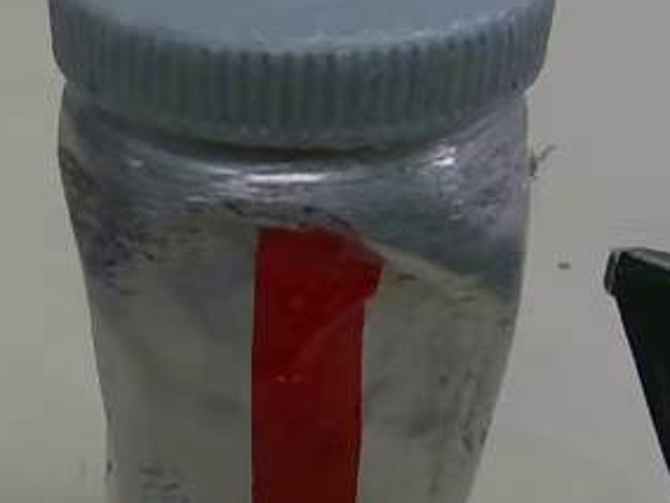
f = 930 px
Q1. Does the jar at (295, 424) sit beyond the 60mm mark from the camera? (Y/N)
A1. Y

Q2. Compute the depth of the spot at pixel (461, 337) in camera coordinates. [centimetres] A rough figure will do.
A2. Close to 9cm.

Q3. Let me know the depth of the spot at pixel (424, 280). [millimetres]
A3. I'd estimate 84mm.

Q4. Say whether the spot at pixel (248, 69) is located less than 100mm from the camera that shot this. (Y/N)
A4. Y

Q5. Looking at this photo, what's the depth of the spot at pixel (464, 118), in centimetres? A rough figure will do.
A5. I'd say 8cm.

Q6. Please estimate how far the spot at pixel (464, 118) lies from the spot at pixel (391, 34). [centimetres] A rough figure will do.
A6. I get 1cm.

